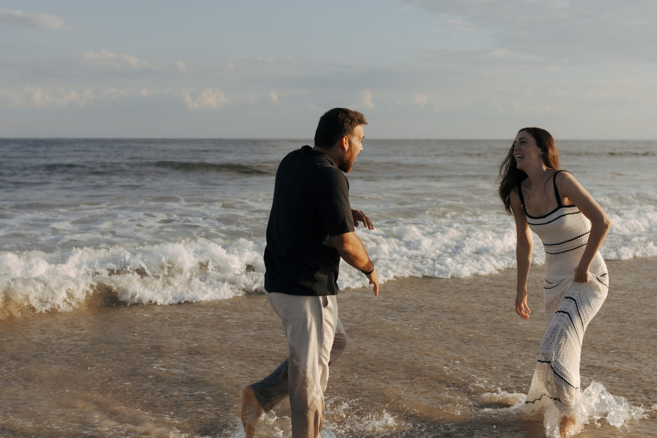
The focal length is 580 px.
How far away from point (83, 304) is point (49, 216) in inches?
282

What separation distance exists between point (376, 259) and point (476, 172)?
2259 cm

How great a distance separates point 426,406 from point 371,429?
1.68 feet

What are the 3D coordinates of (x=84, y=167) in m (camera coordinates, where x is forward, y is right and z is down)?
(29.08, -11.90, -2.53)

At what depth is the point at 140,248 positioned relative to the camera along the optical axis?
8.41 meters

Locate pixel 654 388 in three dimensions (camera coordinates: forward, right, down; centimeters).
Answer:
(420, 245, 128)

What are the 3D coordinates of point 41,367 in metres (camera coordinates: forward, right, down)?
(5.00, -2.36, 1.22)

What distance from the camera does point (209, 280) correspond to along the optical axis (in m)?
7.54

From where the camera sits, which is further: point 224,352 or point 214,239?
point 214,239

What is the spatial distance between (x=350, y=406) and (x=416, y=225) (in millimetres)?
7651

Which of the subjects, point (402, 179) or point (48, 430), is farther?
point (402, 179)

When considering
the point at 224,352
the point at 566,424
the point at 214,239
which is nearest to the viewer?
the point at 566,424

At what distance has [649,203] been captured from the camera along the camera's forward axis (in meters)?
15.4

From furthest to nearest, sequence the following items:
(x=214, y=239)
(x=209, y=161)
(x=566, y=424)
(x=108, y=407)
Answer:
1. (x=209, y=161)
2. (x=214, y=239)
3. (x=108, y=407)
4. (x=566, y=424)

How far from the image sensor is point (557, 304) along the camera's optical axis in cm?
365

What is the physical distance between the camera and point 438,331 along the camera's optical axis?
5.73 metres

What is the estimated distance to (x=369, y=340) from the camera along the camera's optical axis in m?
5.50

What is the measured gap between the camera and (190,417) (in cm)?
402

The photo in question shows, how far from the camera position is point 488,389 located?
4.33 m

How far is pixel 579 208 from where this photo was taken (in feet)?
11.1

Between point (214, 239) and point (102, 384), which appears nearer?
point (102, 384)

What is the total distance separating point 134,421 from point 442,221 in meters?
9.03

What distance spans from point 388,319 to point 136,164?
2890cm
